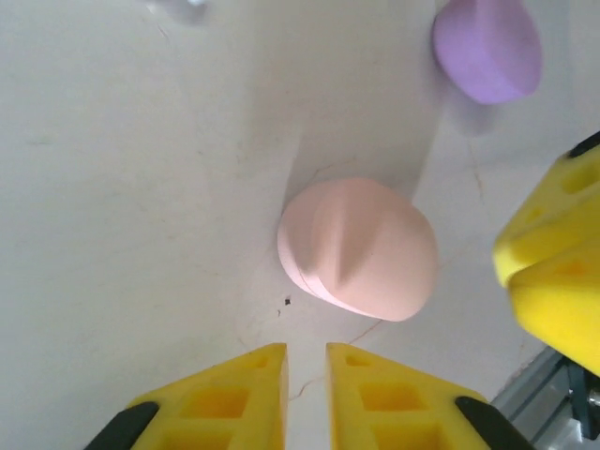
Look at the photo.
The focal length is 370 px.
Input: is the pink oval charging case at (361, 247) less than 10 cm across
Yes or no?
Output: yes
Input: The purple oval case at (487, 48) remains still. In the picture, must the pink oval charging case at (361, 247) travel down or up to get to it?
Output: up
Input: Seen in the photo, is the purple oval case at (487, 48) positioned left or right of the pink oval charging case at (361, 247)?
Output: right
